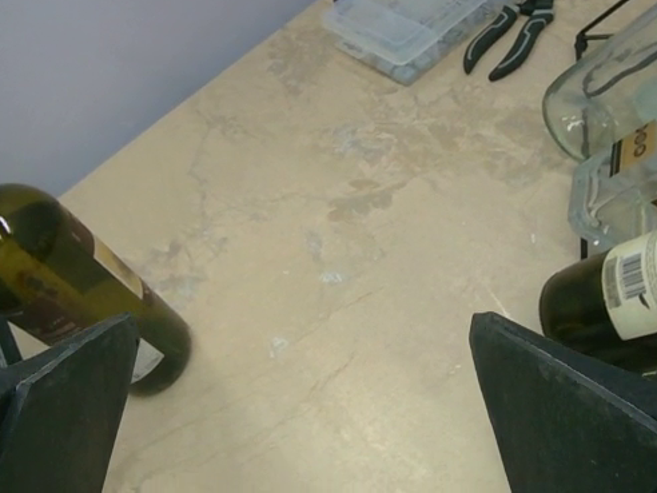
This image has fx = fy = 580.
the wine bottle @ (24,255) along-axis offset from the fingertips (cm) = 13.4
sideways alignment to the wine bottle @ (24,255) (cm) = left 16.1
